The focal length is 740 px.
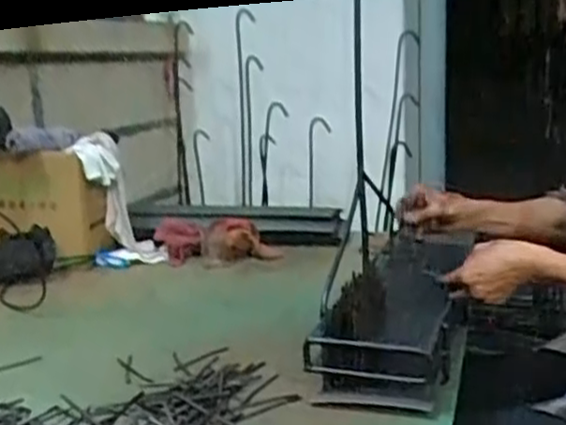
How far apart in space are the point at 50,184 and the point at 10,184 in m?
0.09

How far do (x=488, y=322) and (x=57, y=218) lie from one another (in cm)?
90.7

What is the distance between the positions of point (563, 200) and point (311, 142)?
119.3 centimetres

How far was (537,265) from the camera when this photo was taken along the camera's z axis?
897 mm

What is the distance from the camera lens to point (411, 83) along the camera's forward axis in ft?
7.12

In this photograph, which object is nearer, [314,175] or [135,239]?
[135,239]

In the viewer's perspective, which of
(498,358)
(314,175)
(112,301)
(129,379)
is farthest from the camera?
(314,175)

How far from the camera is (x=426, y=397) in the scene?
2.777 ft

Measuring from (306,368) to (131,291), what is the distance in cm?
57.8

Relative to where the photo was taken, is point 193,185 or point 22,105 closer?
point 22,105

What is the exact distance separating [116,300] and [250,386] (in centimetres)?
50.3

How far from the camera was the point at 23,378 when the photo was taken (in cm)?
101.4

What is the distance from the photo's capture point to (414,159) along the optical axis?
2.32m

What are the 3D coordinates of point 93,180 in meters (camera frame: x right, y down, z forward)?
(-0.391, -0.066, 1.512)

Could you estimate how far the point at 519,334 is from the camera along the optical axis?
1120 mm

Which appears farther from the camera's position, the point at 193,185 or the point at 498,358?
the point at 193,185

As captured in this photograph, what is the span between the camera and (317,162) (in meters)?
2.31

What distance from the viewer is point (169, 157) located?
2.46 meters

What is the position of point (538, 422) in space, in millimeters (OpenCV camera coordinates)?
(320, 263, 926)

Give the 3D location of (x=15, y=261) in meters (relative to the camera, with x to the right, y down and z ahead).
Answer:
(-0.510, 0.093, 1.394)

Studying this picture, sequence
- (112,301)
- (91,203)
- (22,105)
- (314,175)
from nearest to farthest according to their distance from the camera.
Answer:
(112,301), (91,203), (22,105), (314,175)

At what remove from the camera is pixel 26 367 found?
1042 mm

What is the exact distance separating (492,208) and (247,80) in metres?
1.23
